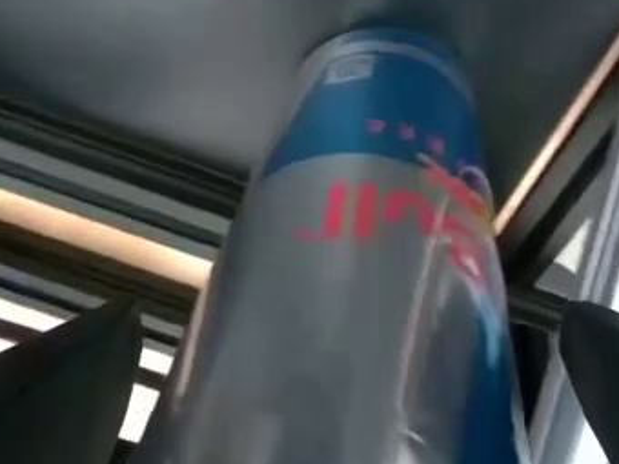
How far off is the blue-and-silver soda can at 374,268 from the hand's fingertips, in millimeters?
28 mm
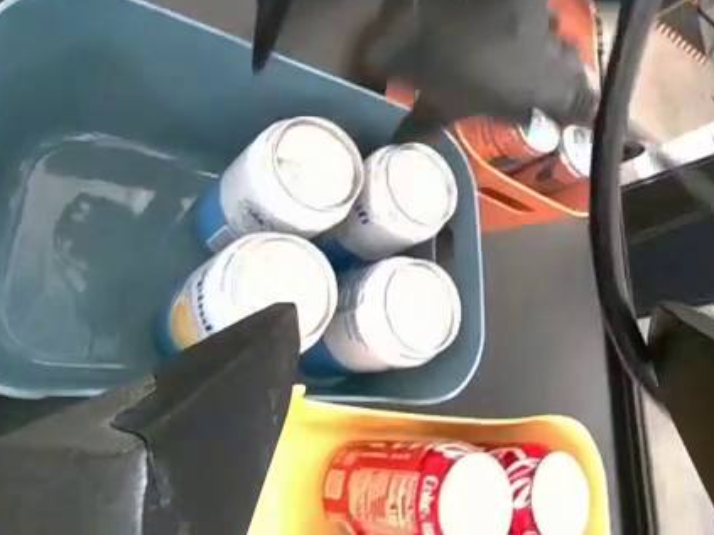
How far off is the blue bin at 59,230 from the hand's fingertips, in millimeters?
303 mm
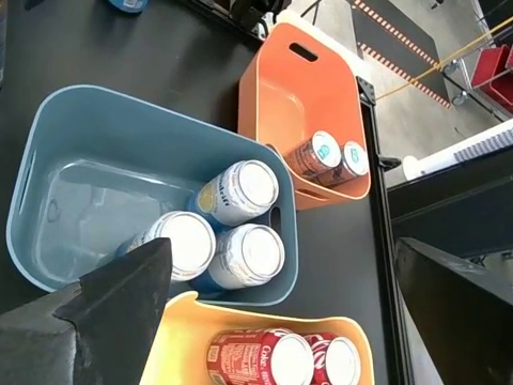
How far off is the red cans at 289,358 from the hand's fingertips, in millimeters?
267 mm
